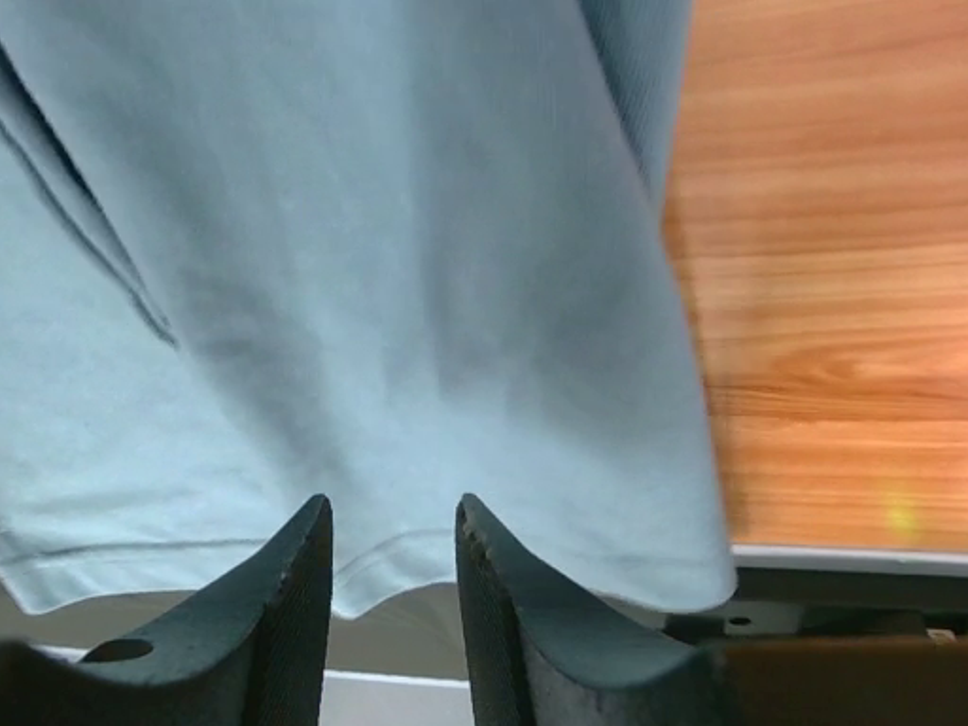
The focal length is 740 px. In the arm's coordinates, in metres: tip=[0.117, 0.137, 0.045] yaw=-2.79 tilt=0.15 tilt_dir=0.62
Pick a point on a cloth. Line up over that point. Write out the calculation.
Cloth: at (188, 246)
Where the gripper would land: (406, 441)
Offset right in the picture ~ -0.039 m
Offset up in the picture ~ 0.048 m
Picture right, in the arm's axes = (cos(yaw), sin(yaw)) = (cos(-2.79), sin(-2.79)) = (-0.939, -0.344)
Picture up, in the arm's axes = (-sin(yaw), cos(yaw)) = (0.344, -0.939)
Move = offset right * picture right + offset up * picture up = -0.039 * (-0.939, -0.344) + 0.048 * (0.344, -0.939) = (0.053, -0.032) m
Goal = tip + move = (0.117, 0.137) + (0.053, -0.032) = (0.170, 0.105) m
Distance to move = sqrt(0.053**2 + (-0.032)**2) = 0.062 m
Lined up already (within 0.02 m)? 0.062 >= 0.02, so no
